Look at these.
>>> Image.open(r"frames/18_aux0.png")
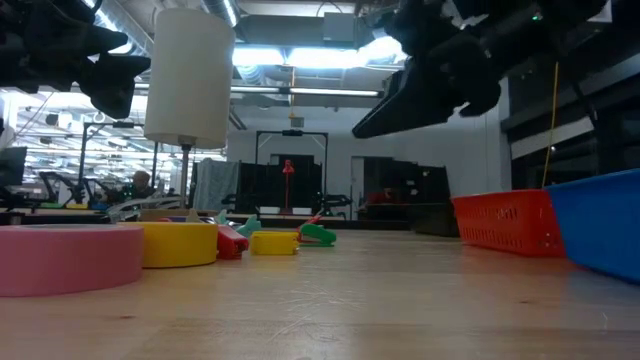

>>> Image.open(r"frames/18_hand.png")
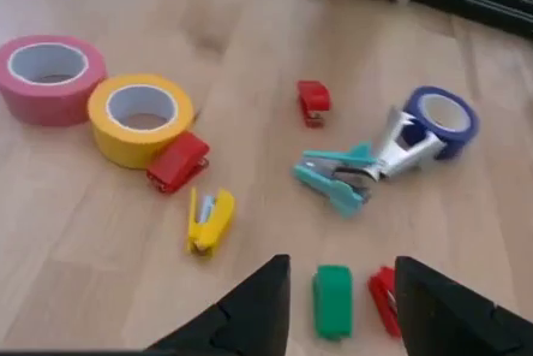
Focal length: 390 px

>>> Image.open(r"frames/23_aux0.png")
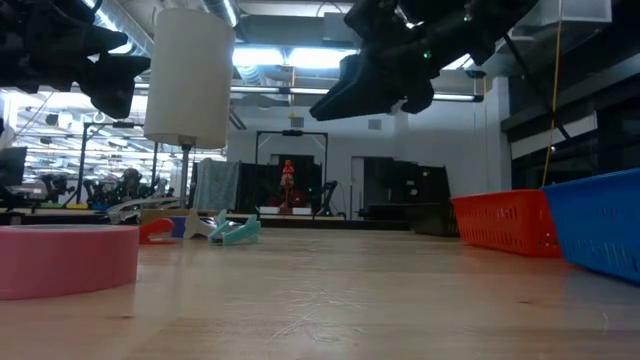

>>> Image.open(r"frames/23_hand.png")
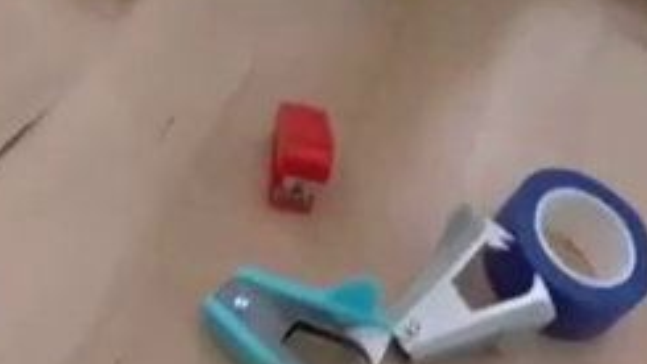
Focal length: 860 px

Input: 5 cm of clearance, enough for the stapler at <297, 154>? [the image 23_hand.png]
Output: yes
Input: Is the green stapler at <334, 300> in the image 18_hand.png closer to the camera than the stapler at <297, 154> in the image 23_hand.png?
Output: yes
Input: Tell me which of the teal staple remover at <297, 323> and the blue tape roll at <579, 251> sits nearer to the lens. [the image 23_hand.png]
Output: the teal staple remover
